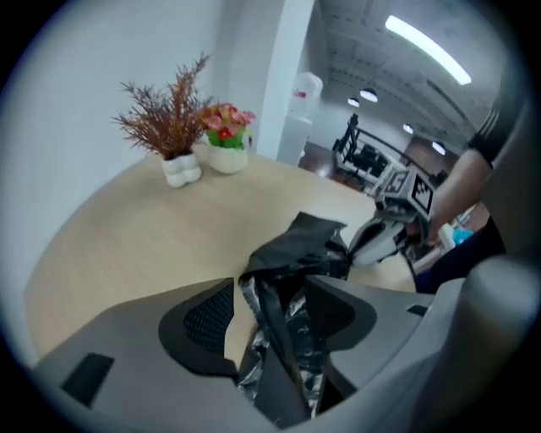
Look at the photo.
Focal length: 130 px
Input: which is deeper point <177, 221> or point <246, 313>
Output: I think point <177, 221>.
Input: Tell which is farther away: point <361, 120> or point <301, 113>.
Output: It would be point <361, 120>.
Input: Point <180, 241> or point <317, 279>, which one's closer?
Output: Point <317, 279> is nearer.
Input: If I'm looking through this camera, how far away is point <155, 219>?
Output: Around 238 millimetres.
Input: dist point <246, 313> to point <180, 241>?
Output: I'd say 177 millimetres.
